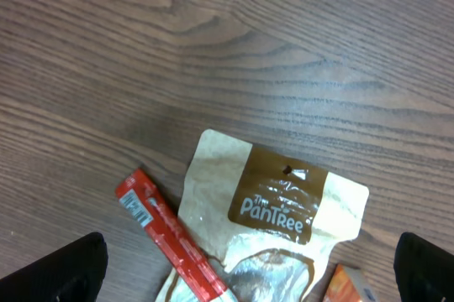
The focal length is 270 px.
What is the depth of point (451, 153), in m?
0.239
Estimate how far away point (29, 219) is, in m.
0.244
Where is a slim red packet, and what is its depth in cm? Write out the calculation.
Position in the image: (139, 196)
Opposite edges: (164, 253), (188, 234)
Span in pixels = √((188 − 164)² + (253 − 234)²) = 31 px
True span ≈ 2.6 cm
Depth = focal length × true span / span in pixels = 270 × 2.6 / 31 = 22.6 cm
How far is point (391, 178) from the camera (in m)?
0.242
